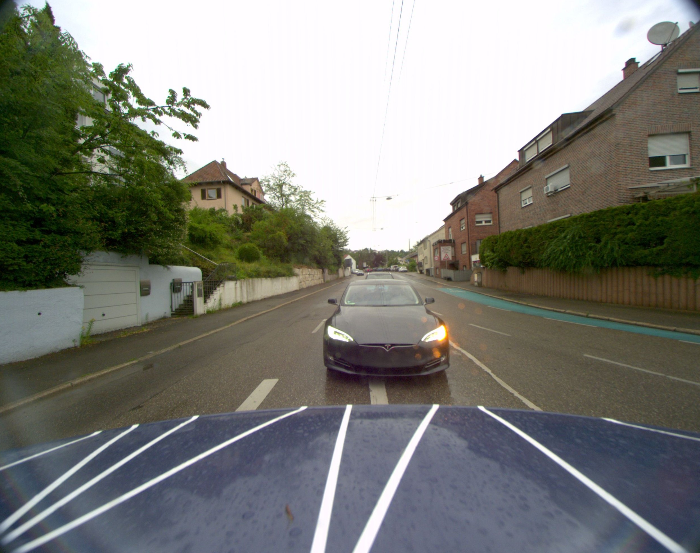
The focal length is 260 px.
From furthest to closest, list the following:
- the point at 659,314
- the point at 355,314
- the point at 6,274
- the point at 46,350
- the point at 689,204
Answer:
the point at 659,314 → the point at 689,204 → the point at 46,350 → the point at 6,274 → the point at 355,314

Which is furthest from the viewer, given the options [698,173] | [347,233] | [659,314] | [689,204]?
[347,233]

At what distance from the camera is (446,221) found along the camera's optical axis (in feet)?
122

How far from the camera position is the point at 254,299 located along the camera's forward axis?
1558 cm

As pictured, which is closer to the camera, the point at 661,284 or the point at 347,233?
the point at 661,284

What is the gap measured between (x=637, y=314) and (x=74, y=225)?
17.8 meters

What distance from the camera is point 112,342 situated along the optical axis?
735cm

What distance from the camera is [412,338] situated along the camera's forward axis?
11.9 feet

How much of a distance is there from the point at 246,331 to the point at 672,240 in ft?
48.4

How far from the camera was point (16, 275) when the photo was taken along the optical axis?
5196mm

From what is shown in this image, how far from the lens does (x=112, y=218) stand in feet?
25.2

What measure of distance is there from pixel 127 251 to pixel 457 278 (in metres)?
27.5

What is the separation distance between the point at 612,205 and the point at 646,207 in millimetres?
3247

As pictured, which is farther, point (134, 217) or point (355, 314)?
point (134, 217)

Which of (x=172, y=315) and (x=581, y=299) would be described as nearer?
(x=172, y=315)

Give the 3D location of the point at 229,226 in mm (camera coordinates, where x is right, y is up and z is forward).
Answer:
(-11343, 4661, 24124)

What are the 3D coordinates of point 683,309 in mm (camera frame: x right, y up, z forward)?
(11587, -1146, 8908)

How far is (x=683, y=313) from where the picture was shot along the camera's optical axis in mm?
8904

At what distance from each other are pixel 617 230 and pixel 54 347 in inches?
714

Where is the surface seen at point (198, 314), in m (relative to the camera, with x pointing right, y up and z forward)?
(-6.35, -1.61, 10.72)

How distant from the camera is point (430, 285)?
84.4 feet

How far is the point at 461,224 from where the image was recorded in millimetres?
31364

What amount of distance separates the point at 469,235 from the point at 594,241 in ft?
59.8
